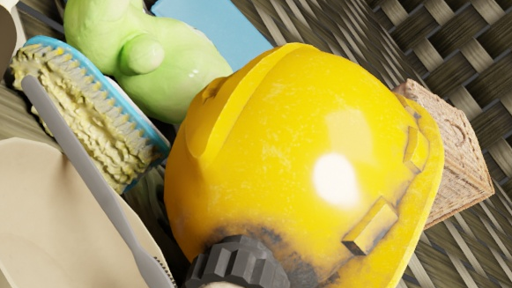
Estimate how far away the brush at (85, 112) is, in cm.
61.8
